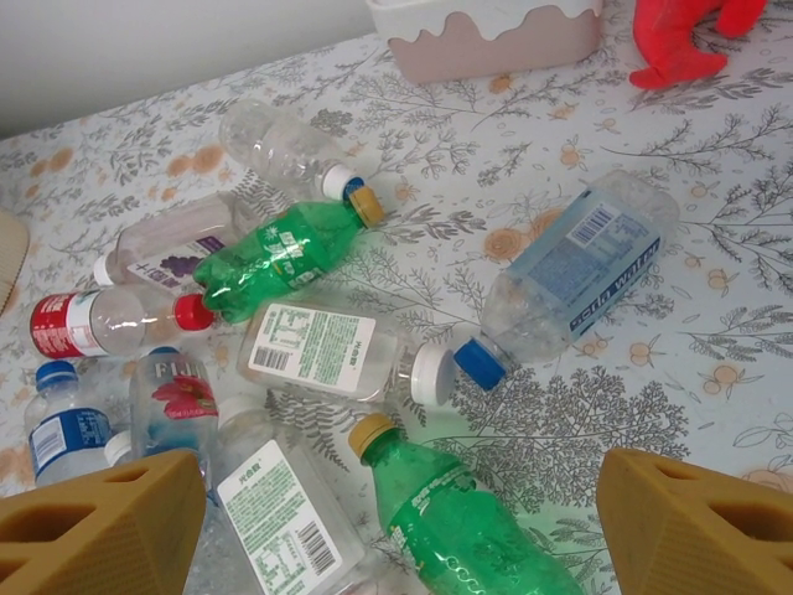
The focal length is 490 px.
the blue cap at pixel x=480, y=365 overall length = 3.1 centimetres
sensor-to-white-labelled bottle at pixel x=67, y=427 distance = 38.3 centimetres
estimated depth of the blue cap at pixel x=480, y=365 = 30.1 centimetres
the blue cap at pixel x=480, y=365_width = 1.9 centimetres
